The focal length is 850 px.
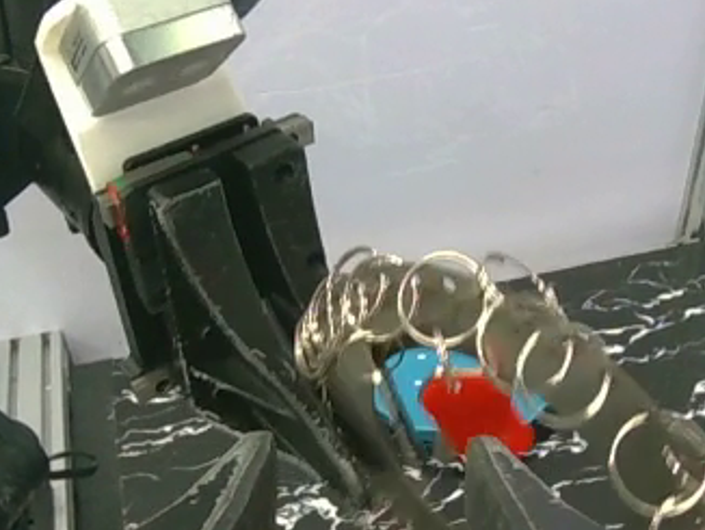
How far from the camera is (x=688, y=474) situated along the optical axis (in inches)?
7.43

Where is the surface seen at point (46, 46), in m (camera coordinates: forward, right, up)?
(0.258, -0.090, 0.064)

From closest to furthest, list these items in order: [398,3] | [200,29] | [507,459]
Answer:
[507,459], [200,29], [398,3]

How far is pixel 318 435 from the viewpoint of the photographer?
0.270m

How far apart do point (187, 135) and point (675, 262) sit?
2.443 feet

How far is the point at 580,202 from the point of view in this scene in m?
0.944

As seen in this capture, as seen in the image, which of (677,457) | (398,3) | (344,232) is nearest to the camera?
(677,457)

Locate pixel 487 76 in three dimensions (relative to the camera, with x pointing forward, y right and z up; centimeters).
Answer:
(83.5, 13.1, 18.1)

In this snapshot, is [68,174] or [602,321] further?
[602,321]

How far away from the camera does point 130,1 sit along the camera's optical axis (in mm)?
234

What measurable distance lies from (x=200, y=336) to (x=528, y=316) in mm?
136

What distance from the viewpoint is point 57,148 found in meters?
0.324

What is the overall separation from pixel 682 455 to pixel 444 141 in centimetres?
69.1

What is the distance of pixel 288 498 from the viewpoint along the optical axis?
0.653 meters

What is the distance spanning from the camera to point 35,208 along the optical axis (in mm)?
791

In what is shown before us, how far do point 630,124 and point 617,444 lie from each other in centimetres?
77.8

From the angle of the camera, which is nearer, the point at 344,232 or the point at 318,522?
the point at 318,522

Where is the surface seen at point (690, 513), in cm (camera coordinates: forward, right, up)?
(18.8, 7.8, -5.7)

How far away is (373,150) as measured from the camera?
845 mm

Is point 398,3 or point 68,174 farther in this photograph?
point 398,3

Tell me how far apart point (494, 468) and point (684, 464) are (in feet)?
0.294

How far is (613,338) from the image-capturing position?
2.632 feet

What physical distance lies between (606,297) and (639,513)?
0.695 meters
